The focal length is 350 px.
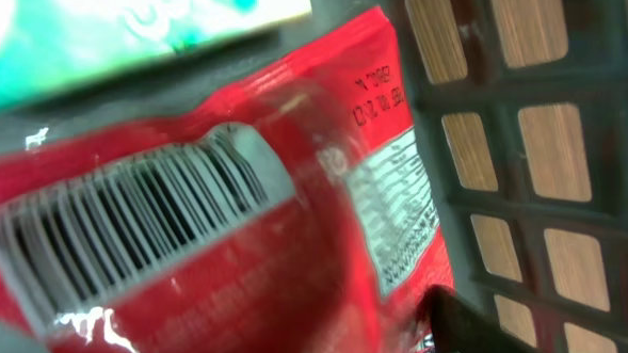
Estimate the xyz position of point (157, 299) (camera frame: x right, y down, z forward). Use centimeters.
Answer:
(-2.7, 2.1, 5.9)

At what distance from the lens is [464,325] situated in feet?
0.236

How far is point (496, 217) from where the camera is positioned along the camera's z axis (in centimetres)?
10.5

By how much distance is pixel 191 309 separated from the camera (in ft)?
0.203

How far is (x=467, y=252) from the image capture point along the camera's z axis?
12.3 cm

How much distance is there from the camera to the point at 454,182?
11.2cm

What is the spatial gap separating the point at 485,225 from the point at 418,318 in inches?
1.60

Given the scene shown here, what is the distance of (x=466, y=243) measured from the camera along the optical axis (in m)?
0.121

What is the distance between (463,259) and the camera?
0.126m

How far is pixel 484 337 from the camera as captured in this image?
66 millimetres

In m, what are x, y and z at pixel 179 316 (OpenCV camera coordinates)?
(-0.024, 0.025, 0.061)

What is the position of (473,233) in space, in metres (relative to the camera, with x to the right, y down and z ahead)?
(0.054, 0.019, 0.116)

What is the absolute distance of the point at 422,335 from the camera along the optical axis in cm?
9.2
